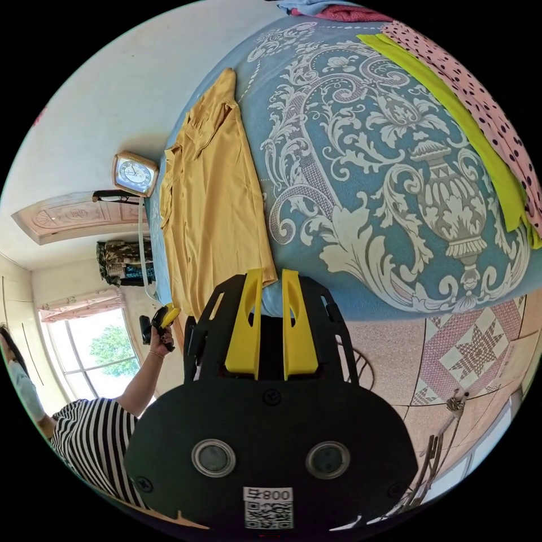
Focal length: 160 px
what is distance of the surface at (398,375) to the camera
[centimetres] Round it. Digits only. 57
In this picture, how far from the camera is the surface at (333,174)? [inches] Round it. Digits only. 6
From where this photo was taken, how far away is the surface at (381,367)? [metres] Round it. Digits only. 0.64
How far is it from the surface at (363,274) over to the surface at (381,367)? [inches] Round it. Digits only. 33
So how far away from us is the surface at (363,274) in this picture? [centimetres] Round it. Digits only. 16
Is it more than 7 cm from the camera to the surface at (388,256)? Yes
